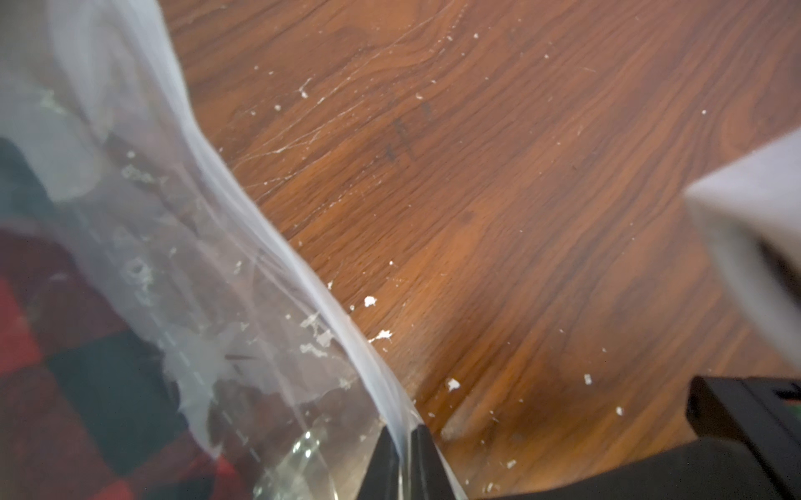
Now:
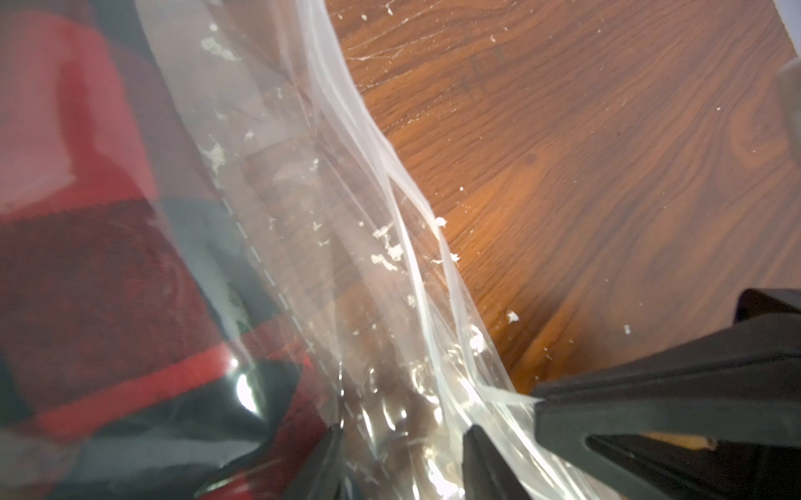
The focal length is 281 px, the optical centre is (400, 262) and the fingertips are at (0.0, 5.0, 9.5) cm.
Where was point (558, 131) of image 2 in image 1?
[499, 181]
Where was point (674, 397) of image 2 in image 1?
out of view
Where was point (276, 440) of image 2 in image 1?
out of view
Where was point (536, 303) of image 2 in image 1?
[479, 367]
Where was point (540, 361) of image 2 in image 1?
[486, 424]
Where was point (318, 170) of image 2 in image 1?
[241, 272]
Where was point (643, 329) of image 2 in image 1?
[608, 376]
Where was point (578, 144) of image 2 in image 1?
[524, 189]
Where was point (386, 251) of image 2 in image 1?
[314, 339]
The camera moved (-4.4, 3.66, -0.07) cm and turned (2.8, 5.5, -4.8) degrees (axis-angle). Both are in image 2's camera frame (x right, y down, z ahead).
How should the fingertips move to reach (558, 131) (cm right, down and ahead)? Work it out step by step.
In image 1: (499, 181)
Lens distortion: small
Without the rotation = (499, 181) rotated by (-2.8, -5.5, 4.8) degrees = (474, 205)
Disparity in x = 474 - 558 = -84 px
Pixels from centre = 474 - 400 = 74 px
Depth = (focal length * move right - pixels from centre * move ahead) / disparity = (281 * (-4.4) - 74 * (-0.07)) / (-84) = (-1236.4 - (-5.18)) / (-84) = -1231.22 / (-84) = 14.7 cm
Right of the camera ~ 8.3 cm
Down from the camera ~ -6.4 cm
Offset = (right, down, depth) - fingertips = (8.3, -6.4, 14.7) - (0.0, 5.0, 9.5) = (8.3, -11.4, 5.2) cm
Is that point where the fingertips would close? no
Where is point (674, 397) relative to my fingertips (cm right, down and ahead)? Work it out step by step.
In image 1: out of view, so can't triangulate
Depth by eye ~ 7.5 cm
Right of the camera ~ 7.4 cm
Down from the camera ~ 3.4 cm
Offset = (right, down, depth) - fingertips = (7.4, 3.4, 7.5) - (0.0, 5.0, 9.5) = (7.4, -1.6, -2.0) cm
Is that point where the fingertips would close? no
